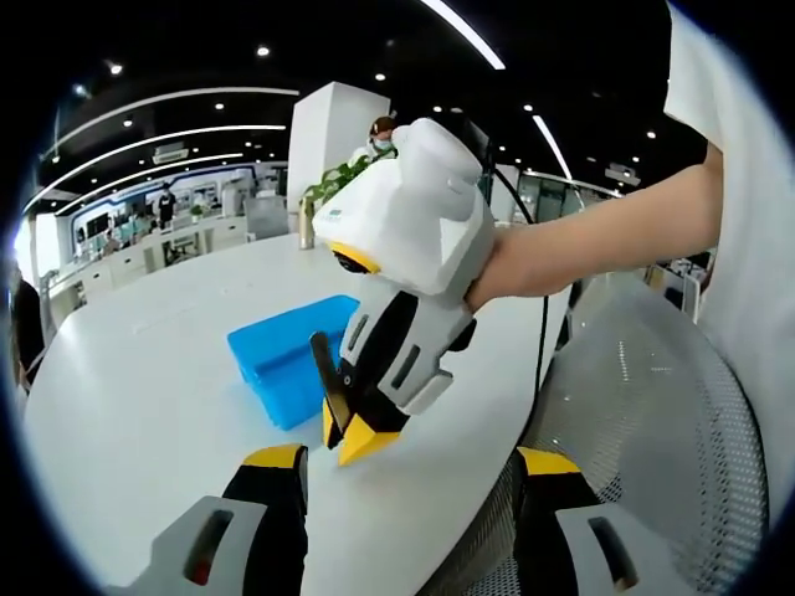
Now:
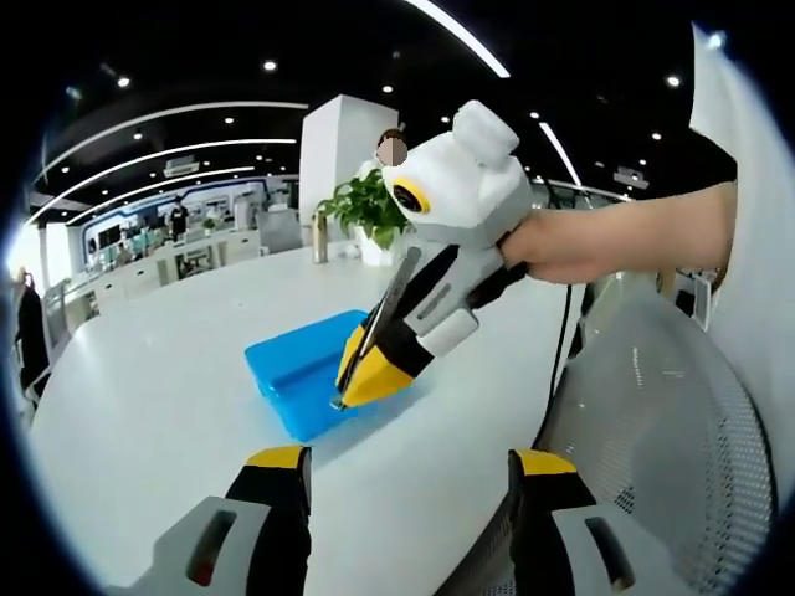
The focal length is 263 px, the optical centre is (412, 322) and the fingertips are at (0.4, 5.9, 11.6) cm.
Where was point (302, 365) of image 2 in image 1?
[285, 351]
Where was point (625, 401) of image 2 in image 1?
[612, 396]
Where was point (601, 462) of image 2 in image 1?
[590, 455]
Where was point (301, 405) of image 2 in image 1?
[284, 391]
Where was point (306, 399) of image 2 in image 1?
[289, 384]
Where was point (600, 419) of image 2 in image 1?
[588, 412]
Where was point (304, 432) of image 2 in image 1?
[288, 419]
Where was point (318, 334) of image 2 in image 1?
[301, 320]
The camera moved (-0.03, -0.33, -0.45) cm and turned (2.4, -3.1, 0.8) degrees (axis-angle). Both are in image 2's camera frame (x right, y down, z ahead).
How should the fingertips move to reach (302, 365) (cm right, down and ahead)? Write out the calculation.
Match in image 1: (285, 351)
Lens distortion: small
With the camera's turn undone = (285, 351) rotated by (-2.4, 3.1, -0.8) degrees = (302, 363)
Disparity in y = 363 - 365 = -2 px, too small to triangulate
Estimated depth ≈ 30.5 cm
Right of the camera ≈ -13.7 cm
Down from the camera ≈ 5.4 cm
Offset = (right, down, depth) - fingertips = (-13.7, 5.4, 30.5) - (0.4, 5.9, 11.6) = (-14.1, -0.5, 18.9) cm
Between the fingers? no
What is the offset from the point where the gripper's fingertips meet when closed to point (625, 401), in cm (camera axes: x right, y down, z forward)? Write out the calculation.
Match in image 1: (612, 396)
Lens distortion: too large to triangulate
Estimated depth ≈ 18.5 cm
Right of the camera ≈ 20.8 cm
Down from the camera ≈ 7.7 cm
Offset = (right, down, depth) - fingertips = (20.8, 7.7, 18.5) - (0.4, 5.9, 11.6) = (20.4, 1.8, 6.9) cm
Between the fingers? no
